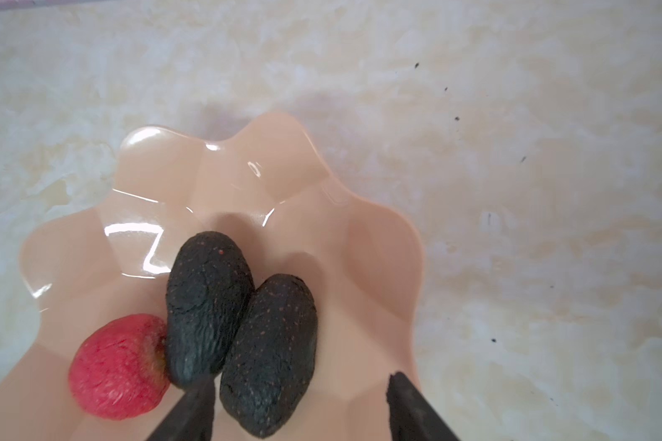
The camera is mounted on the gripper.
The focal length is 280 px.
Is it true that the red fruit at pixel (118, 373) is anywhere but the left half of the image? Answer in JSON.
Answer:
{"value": "no"}
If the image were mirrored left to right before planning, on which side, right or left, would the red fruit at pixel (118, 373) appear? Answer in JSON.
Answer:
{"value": "right"}
